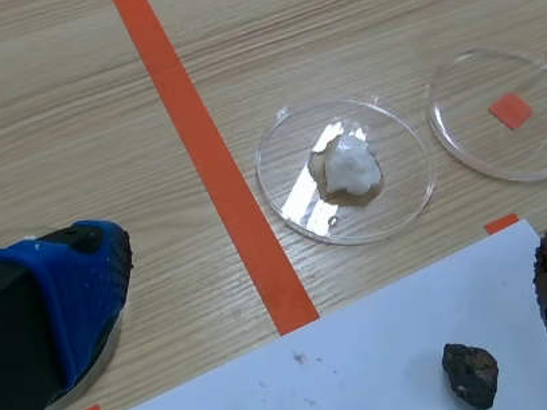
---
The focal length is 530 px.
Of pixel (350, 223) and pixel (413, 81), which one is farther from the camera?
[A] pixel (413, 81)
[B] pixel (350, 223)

A

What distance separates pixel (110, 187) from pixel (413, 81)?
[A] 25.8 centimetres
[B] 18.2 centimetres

B

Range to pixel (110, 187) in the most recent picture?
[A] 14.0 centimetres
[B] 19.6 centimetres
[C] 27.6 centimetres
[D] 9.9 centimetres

C

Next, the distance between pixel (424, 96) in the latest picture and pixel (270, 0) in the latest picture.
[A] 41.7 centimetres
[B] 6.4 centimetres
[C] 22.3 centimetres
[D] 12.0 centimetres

D

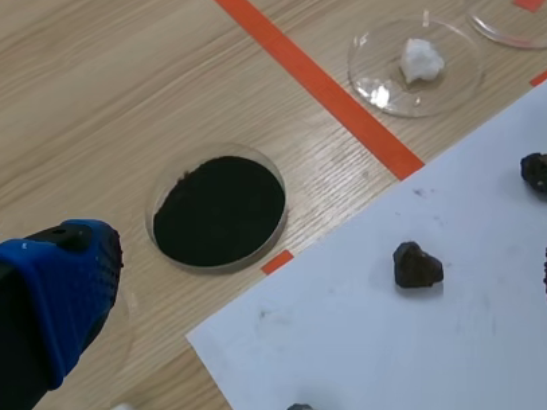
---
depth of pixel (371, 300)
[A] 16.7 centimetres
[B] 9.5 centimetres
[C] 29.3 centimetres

C

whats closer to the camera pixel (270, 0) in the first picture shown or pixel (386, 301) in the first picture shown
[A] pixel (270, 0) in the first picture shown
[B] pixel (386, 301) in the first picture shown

B

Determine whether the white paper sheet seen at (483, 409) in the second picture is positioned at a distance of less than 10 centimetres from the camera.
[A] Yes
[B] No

B

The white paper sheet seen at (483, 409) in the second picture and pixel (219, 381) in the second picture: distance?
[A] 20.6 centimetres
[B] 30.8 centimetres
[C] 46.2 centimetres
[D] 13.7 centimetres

D

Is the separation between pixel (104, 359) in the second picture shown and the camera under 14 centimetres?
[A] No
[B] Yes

A

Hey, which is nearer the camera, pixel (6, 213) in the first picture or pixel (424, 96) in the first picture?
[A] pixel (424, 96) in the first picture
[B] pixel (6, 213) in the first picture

B

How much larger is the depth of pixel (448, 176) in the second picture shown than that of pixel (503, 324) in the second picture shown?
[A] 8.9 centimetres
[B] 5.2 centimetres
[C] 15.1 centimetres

B

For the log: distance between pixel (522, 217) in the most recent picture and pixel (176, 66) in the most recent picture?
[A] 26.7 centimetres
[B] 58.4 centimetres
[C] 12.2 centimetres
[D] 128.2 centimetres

A

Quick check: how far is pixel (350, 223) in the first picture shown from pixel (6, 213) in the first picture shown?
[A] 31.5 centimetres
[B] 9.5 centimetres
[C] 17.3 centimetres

C

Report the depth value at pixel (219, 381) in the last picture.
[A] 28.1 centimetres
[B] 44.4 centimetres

A

